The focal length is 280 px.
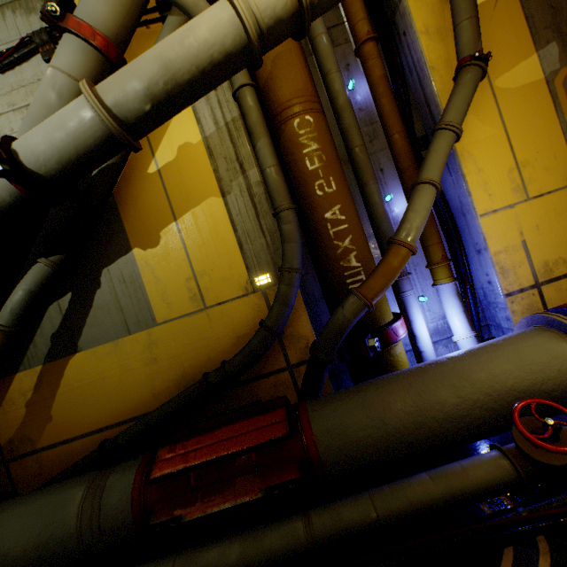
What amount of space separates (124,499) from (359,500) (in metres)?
1.99

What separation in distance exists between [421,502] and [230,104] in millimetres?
4437

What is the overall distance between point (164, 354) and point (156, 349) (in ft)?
0.41

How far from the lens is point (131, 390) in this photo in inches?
144

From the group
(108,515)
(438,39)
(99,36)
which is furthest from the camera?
(438,39)

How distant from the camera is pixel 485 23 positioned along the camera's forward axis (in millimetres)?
3547

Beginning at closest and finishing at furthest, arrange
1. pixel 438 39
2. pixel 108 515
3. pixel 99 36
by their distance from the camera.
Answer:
pixel 108 515 < pixel 99 36 < pixel 438 39

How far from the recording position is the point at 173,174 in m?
3.62

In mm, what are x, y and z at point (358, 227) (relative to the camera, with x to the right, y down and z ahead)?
(907, -682, 3436)

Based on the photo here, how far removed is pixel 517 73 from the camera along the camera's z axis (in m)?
3.55

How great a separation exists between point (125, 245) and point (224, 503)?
121 inches

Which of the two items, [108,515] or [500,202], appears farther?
[500,202]

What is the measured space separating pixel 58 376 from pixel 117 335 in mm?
942

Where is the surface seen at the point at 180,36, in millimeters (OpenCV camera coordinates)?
(-870, -2079, 2389)

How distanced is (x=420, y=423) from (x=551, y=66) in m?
4.63

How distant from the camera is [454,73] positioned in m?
3.35

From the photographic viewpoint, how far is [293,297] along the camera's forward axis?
3.37m

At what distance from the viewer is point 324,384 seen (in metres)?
3.63

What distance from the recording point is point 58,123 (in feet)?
7.91

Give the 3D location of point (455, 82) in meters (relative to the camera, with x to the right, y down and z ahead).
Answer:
(1.98, -2.31, 3.26)

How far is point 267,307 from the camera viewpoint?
3631mm

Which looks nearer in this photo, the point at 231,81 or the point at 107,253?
the point at 231,81

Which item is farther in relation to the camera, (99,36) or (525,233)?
(525,233)
